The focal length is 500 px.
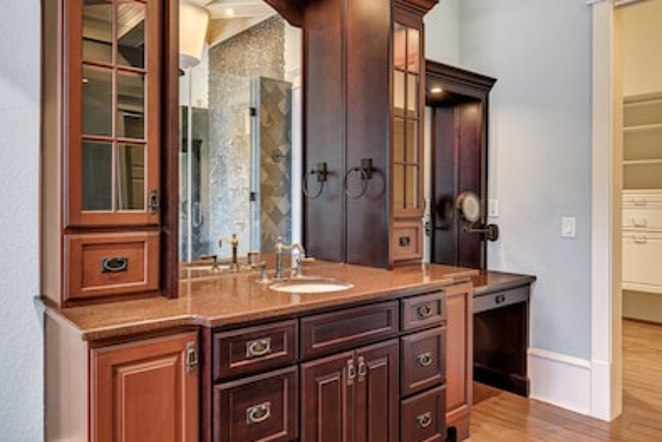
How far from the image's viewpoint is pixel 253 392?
166cm

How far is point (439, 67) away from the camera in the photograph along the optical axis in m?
3.16

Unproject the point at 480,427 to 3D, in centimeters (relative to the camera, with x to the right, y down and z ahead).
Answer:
(80, 113, 289)

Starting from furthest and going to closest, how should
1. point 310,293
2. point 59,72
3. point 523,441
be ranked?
point 523,441 > point 310,293 > point 59,72

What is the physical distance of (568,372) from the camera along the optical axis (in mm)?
3242

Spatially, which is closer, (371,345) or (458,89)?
(371,345)

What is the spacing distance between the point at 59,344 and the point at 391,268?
160cm

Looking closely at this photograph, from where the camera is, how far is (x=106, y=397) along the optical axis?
4.49 feet

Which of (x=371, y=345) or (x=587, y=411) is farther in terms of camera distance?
(x=587, y=411)

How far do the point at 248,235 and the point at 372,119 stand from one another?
87 centimetres

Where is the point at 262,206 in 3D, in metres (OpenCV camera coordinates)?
(-0.38, -0.08, 2.66)

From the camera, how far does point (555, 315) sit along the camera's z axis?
333 centimetres

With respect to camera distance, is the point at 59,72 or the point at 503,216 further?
the point at 503,216

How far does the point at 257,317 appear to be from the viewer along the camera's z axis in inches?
64.8

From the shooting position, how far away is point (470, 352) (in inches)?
107

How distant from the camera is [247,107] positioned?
2.59 meters

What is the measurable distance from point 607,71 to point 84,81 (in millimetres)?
2836

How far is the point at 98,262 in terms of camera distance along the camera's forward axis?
1619 mm

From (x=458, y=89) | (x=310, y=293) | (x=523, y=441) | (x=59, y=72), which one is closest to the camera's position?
(x=59, y=72)

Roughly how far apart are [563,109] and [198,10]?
2.28 metres

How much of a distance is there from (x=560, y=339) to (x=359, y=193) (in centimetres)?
166

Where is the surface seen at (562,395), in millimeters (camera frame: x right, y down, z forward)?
(1388, 1062, 3267)

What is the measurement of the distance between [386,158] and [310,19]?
0.98 m
